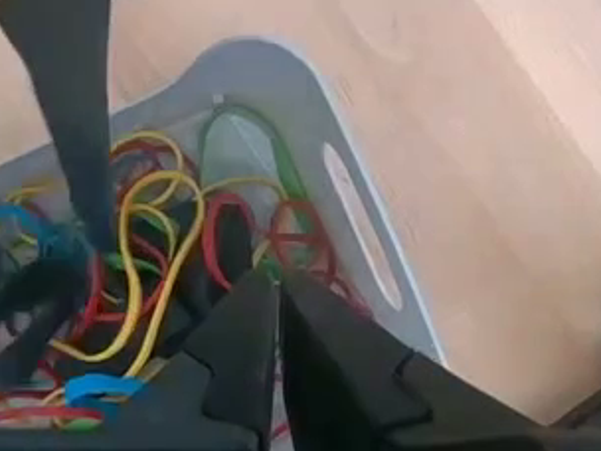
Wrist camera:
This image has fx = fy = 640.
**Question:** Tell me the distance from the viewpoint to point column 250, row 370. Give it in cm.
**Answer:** 7.0 cm

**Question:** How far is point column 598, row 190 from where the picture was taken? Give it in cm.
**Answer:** 28.6 cm

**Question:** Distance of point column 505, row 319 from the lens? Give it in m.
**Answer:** 0.283 m

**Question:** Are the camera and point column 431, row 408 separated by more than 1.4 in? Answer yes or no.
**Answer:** yes

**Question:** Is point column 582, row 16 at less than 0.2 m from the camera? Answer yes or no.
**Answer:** no

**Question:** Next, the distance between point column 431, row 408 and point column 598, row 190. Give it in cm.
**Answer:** 24.8 cm

